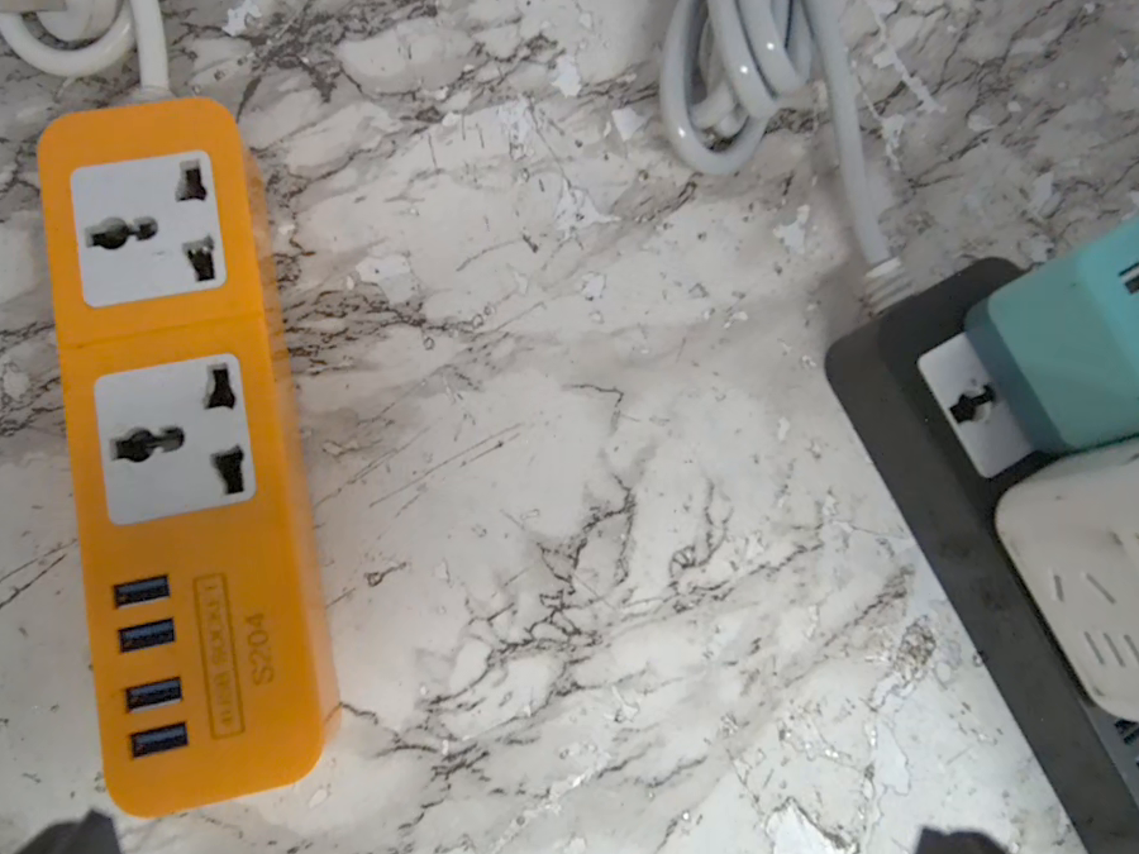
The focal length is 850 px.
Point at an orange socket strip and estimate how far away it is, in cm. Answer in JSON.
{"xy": [208, 621], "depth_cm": 19.0}
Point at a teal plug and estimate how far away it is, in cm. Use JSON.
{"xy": [1110, 343], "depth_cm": 17.7}
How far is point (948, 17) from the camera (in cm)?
28.2
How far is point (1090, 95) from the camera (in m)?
0.281
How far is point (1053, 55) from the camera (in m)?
0.283
